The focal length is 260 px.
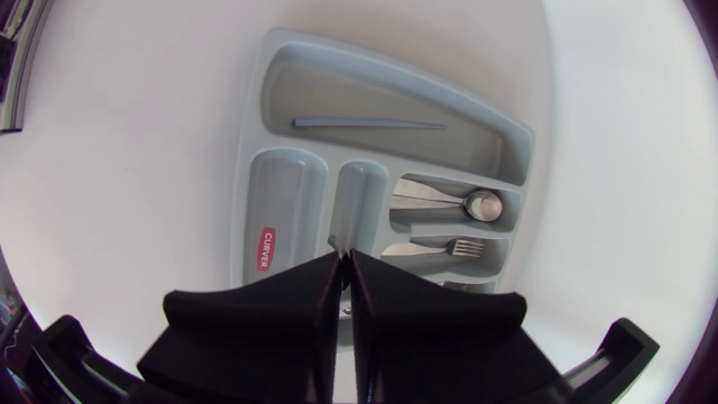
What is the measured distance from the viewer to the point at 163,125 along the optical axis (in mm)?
163

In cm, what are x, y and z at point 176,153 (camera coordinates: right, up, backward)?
(-14.1, 3.0, -17.3)

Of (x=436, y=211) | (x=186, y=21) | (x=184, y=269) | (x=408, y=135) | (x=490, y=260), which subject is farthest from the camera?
(x=490, y=260)

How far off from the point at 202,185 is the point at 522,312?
0.717 feet

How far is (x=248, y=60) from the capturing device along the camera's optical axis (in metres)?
0.183

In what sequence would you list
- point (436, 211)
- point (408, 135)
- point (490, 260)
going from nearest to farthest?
point (408, 135)
point (436, 211)
point (490, 260)

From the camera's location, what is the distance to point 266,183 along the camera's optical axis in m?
0.206

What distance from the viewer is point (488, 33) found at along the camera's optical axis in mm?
294

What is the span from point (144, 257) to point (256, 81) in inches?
7.29

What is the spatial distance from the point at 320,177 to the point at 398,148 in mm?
101

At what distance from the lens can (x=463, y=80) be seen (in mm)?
285

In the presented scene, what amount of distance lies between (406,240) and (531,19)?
0.549 meters

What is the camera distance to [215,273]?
0.205 metres

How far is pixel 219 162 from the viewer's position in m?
0.191

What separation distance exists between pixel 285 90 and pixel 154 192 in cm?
14.4

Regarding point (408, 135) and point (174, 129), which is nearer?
point (174, 129)

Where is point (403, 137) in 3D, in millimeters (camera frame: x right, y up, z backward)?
(57, 54, -258)

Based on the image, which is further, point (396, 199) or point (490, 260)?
point (490, 260)

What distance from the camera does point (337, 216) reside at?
23.4 cm

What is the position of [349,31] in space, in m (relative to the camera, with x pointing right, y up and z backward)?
(0.001, 0.151, -0.212)

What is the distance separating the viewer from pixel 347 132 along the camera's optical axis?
0.230 metres

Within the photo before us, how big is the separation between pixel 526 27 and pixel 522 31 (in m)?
0.036

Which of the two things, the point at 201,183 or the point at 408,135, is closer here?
the point at 201,183
